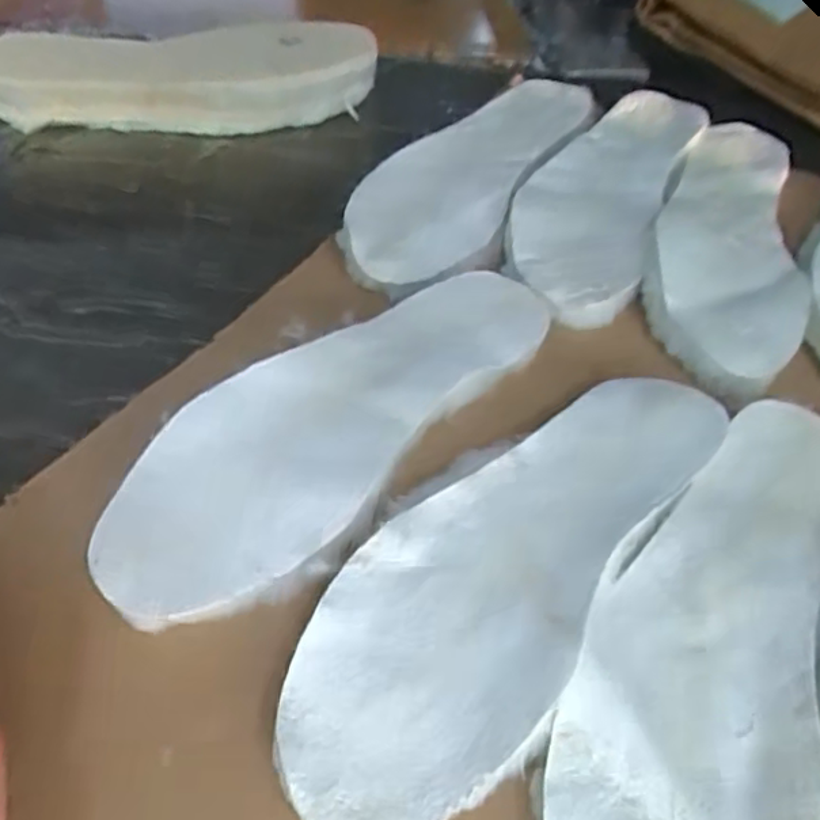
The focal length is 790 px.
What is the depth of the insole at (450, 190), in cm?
51.3
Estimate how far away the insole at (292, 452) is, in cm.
35.4
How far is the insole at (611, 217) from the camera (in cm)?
50.9
